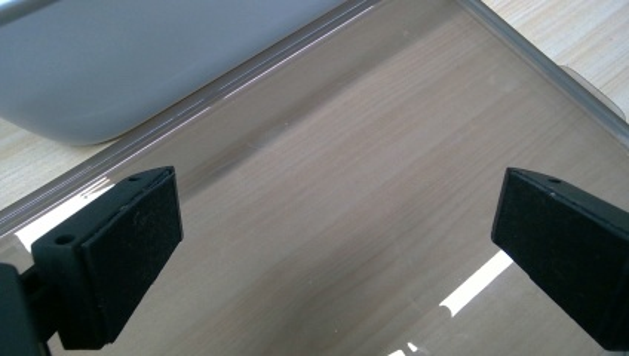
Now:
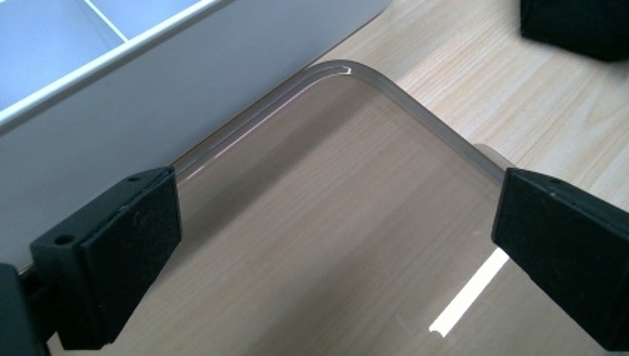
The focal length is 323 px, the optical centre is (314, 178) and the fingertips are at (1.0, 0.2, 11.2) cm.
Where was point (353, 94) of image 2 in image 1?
[432, 9]
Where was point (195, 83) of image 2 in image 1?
out of view
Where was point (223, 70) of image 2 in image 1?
out of view
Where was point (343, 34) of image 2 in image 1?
out of view
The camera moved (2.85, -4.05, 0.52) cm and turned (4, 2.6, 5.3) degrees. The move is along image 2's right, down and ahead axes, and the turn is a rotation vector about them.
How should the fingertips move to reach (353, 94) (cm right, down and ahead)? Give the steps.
Match in image 1: (432, 9)
Lens distortion: small
With the camera's turn undone = (432, 9) rotated by (-4, -2.6, -5.3) degrees = (398, 30)
Disparity in y = 30 - 94 = -64 px
Pixels from centre = 30 - 178 = -148 px
Depth = (focal length × move down - pixels from centre × move ahead) / disparity = (323 × (-4.05) - (-148) × 0.52) / (-64) = (-1308.15 - (-76.96)) / (-64) = -1231.19 / (-64) = 19.2 cm
Right of the camera = (x - centre x) × depth / focal length = (353 - 314) × 19.2 / 323 = 2.3 cm
Down from the camera = (y - centre y) × depth / focal length = (94 - 178) × 19.2 / 323 = -5.0 cm
From the fingertips = (right, down, depth) - fingertips = (2.3, -5.0, 19.2) - (1.0, 0.2, 11.2) = (1.3, -5.2, 8.0) cm
Would closing now pinch that exact spot? no
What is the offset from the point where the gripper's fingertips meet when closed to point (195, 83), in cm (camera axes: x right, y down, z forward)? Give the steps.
Match in image 1: out of view, so can't triangulate
Depth by eye ≈ 13.1 cm
Right of the camera = (x - centre x) × depth / focal length = (195 - 314) × 13.1 / 323 = -4.8 cm
Down from the camera = (y - centre y) × depth / focal length = (83 - 178) × 13.1 / 323 = -3.9 cm
From the fingertips = (right, down, depth) - fingertips = (-4.8, -3.9, 13.1) - (1.0, 0.2, 11.2) = (-5.8, -4.1, 1.9) cm
Would closing now pinch that exact spot? no
